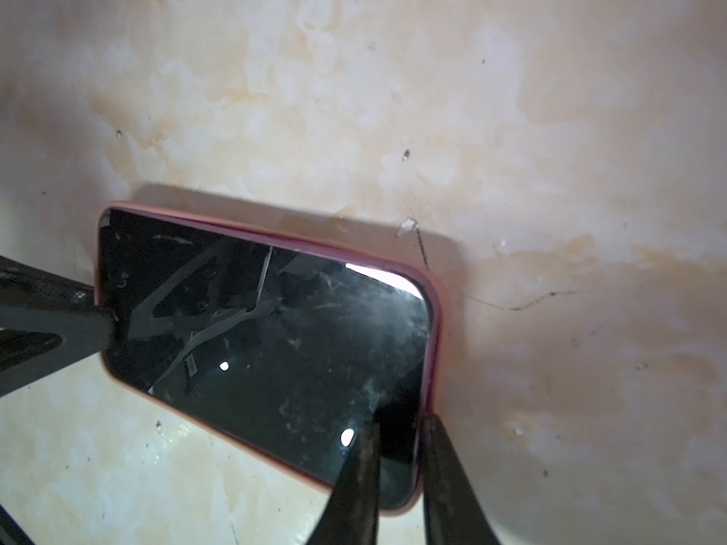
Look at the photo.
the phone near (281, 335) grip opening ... 0.07 m
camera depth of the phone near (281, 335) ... 0.11 m
